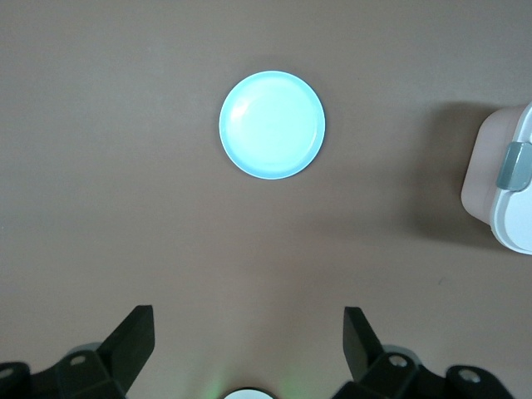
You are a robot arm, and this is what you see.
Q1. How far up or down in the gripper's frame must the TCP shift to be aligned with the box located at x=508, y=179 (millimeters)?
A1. Up: 71 millimeters.

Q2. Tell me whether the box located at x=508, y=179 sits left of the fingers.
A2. Nope.

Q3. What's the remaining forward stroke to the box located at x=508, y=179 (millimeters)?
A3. Approx. 278 millimeters.

